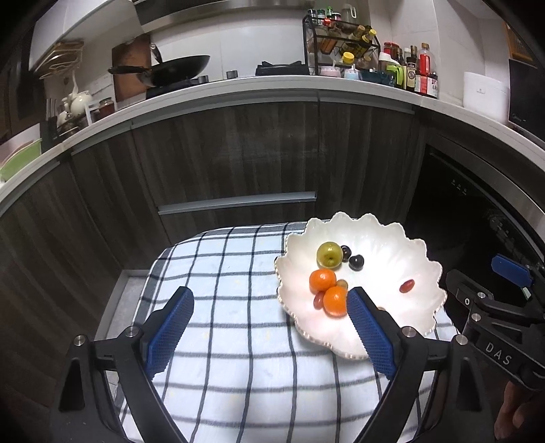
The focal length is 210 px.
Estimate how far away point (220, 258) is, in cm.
41.8
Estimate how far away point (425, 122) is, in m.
0.497
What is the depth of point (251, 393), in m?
0.220
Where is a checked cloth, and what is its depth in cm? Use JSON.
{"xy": [241, 377], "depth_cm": 23.9}
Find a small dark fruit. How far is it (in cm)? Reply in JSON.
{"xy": [356, 262], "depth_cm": 35.6}
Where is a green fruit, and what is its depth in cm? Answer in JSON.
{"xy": [330, 253], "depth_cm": 35.1}
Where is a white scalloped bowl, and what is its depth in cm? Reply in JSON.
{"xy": [396, 259], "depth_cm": 35.0}
